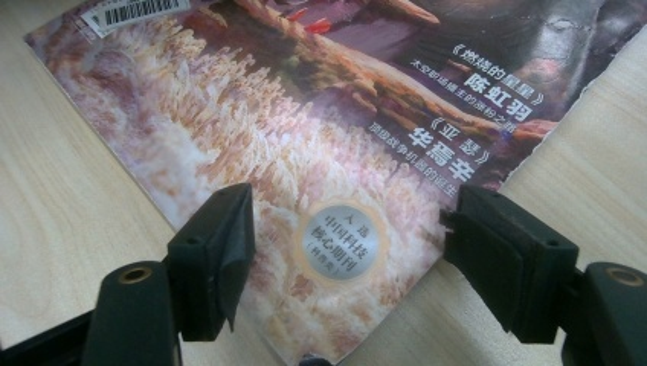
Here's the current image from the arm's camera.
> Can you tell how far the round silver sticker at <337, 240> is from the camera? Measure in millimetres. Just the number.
104
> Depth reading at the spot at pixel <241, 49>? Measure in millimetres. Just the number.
137
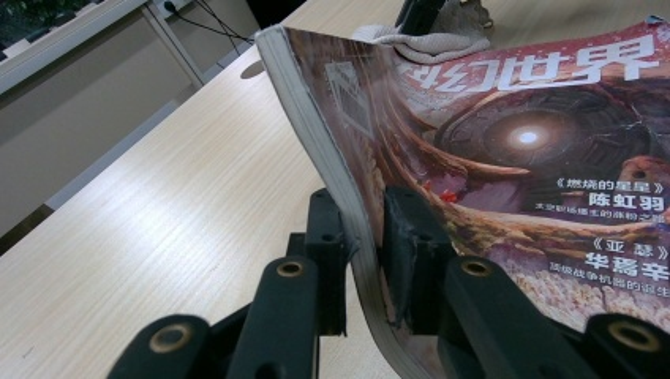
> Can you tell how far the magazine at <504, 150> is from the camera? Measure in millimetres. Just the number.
197
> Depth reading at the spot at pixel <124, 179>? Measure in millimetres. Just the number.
389
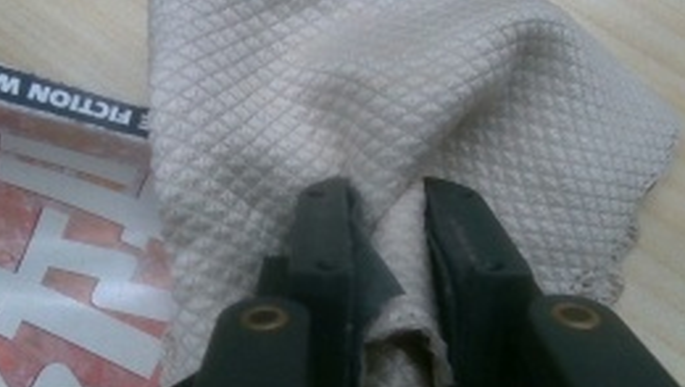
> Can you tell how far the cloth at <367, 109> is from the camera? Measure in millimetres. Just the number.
92
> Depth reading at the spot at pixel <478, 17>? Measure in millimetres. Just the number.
99
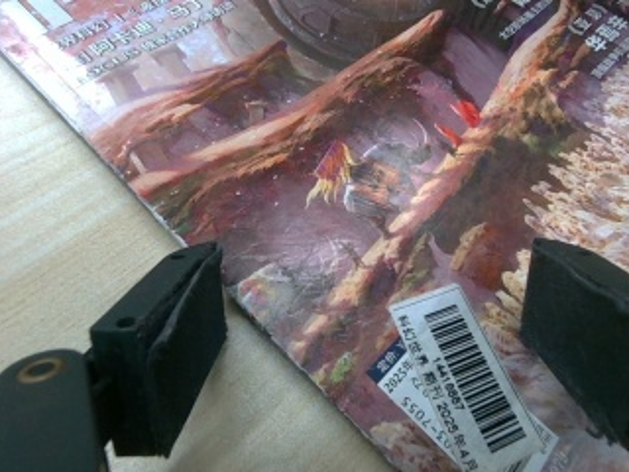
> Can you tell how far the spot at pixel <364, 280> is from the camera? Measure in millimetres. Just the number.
105
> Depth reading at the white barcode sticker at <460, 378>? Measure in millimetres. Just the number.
95
